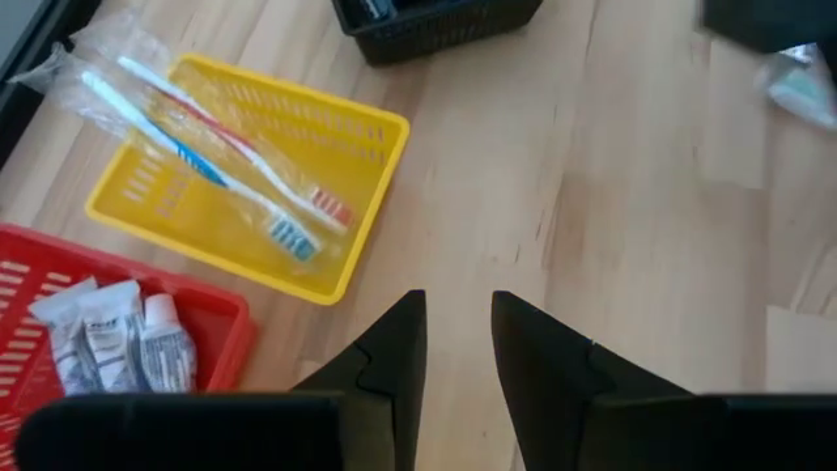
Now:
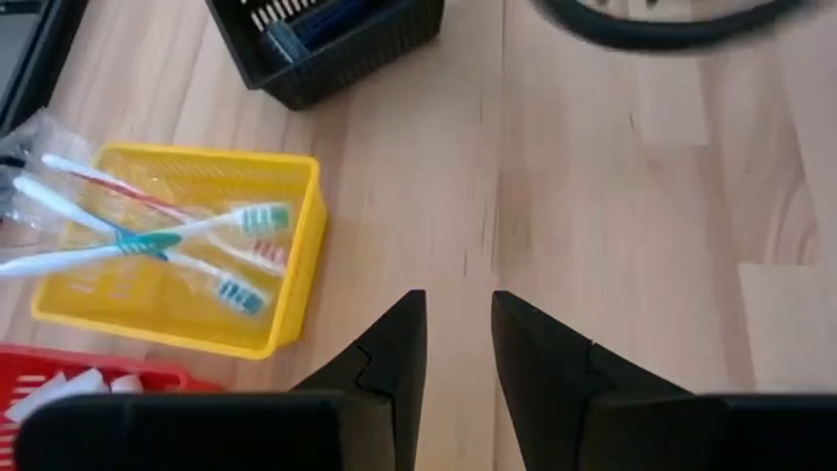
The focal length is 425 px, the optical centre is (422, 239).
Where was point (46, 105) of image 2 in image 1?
out of view
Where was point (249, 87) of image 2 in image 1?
[345, 31]
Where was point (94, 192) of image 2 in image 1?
[161, 104]
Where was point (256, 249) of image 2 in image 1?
[316, 198]
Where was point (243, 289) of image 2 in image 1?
[298, 233]
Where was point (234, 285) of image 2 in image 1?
[290, 227]
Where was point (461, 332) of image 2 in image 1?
hidden
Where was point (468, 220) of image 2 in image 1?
[526, 212]
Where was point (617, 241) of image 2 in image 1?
[663, 262]
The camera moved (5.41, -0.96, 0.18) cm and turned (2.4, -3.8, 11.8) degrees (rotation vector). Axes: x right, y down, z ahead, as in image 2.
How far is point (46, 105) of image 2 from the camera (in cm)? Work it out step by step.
Same point in image 1: out of view, so can't triangulate
Depth ~ 36.1 cm
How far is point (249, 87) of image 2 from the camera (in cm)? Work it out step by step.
Same point in image 1: (345, 31)
Lens distortion: small
Without the rotation = (345, 31) rotated by (-2.4, 3.8, -11.8) degrees = (337, 71)
Parallax in x = 337 - 249 = 88 px
Pixels from centre = 337 - 422 = -85 px
Depth = (focal length * move right - pixels from centre * move ahead) / parallax = (425 * 5.41 - (-85) * 0.18) / 88 = (2299.25 - (-15.3)) / 88 = 2314.55 / 88 = 26.3 cm
